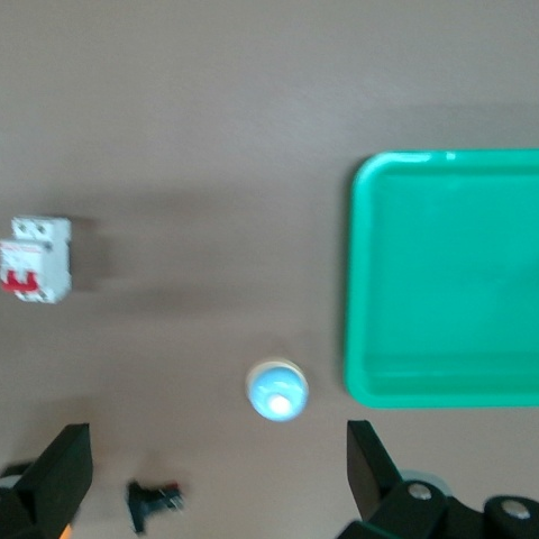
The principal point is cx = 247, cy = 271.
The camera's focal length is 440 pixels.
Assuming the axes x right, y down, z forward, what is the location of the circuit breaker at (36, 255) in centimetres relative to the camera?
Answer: (-18.7, -1.4, 38.4)
